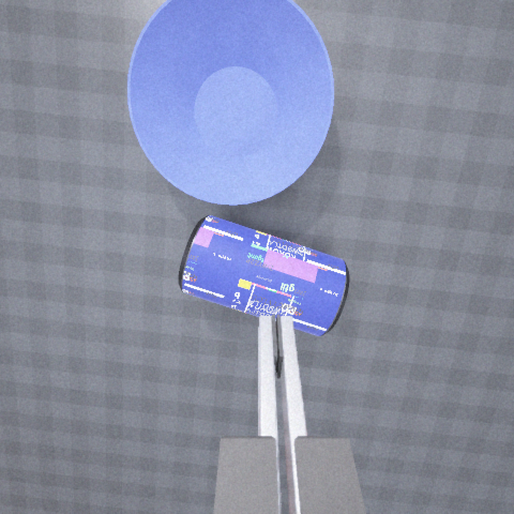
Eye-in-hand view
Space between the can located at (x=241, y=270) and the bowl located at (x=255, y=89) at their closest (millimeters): 12
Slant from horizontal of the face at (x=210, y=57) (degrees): 41
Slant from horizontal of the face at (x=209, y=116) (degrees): 0
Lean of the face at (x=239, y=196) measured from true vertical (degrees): 43
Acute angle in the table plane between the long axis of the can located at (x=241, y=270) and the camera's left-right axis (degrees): 18
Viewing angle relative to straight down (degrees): 13
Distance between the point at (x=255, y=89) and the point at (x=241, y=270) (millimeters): 146
